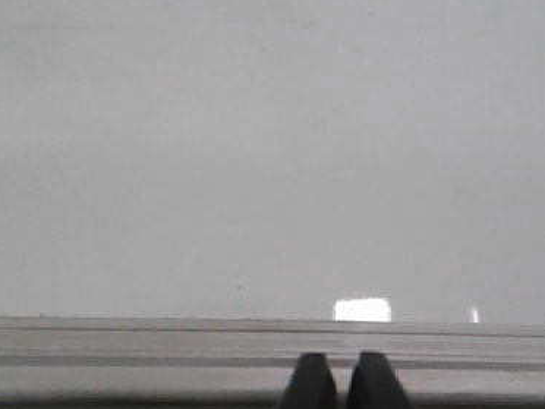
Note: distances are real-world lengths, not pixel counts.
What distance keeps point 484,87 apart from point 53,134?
115mm

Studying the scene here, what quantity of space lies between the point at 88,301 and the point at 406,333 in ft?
0.266

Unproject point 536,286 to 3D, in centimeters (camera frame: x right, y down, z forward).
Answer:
(7.0, 2.2, 18.7)

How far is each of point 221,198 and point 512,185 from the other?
0.255 feet

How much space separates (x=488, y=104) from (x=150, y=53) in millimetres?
92

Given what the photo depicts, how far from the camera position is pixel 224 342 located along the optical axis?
0.602ft

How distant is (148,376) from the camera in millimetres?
180

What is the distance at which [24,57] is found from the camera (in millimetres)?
196

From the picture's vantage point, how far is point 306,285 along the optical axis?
0.188 m

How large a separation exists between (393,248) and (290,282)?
0.028 m

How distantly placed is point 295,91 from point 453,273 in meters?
0.064

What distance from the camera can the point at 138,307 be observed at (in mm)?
188

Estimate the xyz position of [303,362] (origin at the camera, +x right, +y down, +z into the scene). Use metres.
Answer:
(0.005, 0.023, 0.107)

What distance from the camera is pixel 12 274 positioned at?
0.190 m

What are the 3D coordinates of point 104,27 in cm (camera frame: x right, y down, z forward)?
(-4.4, -4.7, 19.6)

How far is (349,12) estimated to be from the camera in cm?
19.5

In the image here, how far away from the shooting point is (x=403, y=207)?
7.46 inches

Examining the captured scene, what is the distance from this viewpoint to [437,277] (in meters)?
0.187
